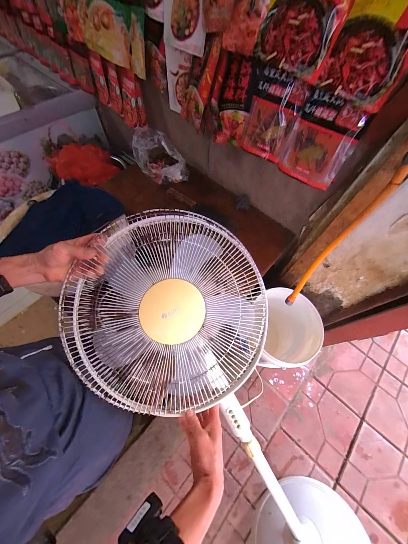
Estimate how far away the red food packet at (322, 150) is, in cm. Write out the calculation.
Endpoints: (350, 132), (320, 189)
Physical span ≈ 18.0 cm
Apparent span = √((350 - 320)² + (189 - 132)²) = 64 px
Focal length ≈ 200 px
Depth = focal length × physical span / apparent span = 200 × 18.0 / 64 = 56.2 cm
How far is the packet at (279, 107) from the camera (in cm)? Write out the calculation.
Endpoints: (289, 73), (253, 154)
Physical span ≈ 25.5 cm
Apparent span = √((289 - 253)² + (154 - 73)²) = 89 px
Depth = focal length × physical span / apparent span = 200 × 25.5 / 89 = 57.3 cm
